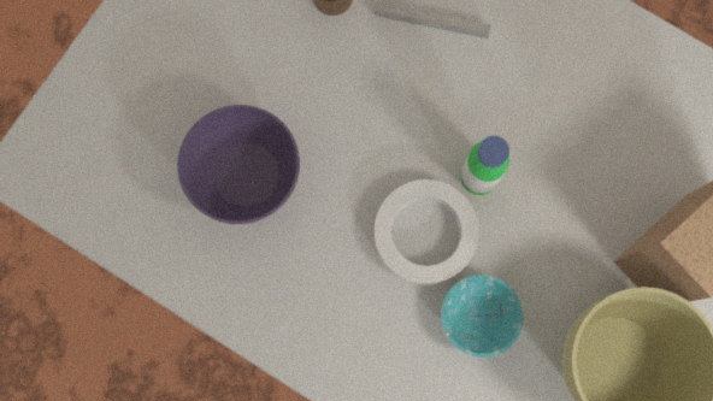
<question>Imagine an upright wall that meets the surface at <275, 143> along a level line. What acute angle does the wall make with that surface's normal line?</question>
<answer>53°.</answer>
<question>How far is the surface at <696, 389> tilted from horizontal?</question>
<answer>84°.</answer>
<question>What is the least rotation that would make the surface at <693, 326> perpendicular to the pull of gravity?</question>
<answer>87°.</answer>
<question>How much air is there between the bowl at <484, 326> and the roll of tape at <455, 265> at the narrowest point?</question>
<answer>0.01 m.</answer>
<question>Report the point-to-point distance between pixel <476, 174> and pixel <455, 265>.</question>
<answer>0.11 m.</answer>
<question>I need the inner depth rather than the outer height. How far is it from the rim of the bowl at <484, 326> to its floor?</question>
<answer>0.03 m.</answer>
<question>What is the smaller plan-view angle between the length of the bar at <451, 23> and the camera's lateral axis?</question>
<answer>12°.</answer>
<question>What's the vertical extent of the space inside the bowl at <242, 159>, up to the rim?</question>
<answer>0.05 m.</answer>
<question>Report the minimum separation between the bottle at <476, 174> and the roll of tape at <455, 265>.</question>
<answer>0.01 m.</answer>
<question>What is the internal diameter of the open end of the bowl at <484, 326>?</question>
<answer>0.08 m.</answer>
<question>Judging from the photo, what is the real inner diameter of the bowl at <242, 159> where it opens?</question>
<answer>0.12 m.</answer>
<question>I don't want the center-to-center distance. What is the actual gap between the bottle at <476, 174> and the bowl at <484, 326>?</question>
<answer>0.09 m.</answer>
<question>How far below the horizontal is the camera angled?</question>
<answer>79°.</answer>
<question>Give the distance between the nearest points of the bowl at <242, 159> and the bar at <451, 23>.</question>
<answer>0.18 m.</answer>
